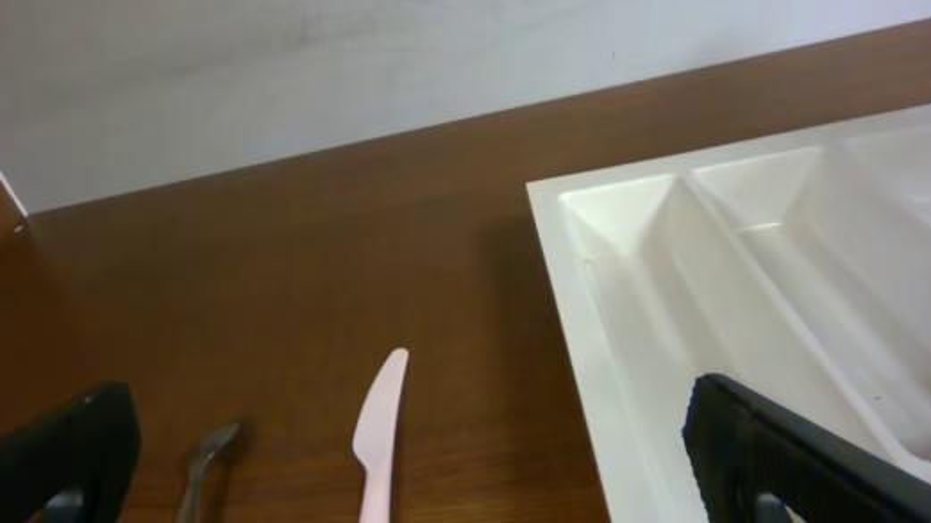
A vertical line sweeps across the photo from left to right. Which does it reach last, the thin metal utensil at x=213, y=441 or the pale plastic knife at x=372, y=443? the pale plastic knife
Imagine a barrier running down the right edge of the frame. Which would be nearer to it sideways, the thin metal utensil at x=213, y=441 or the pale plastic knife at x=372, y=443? the pale plastic knife
